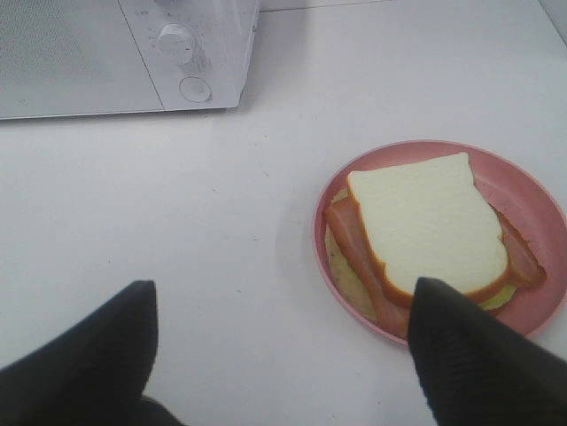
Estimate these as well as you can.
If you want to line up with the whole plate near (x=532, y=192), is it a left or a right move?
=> right
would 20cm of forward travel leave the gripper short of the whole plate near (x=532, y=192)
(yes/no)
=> yes
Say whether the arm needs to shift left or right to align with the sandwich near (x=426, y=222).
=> right
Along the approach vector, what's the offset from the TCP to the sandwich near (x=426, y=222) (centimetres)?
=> 23.0cm
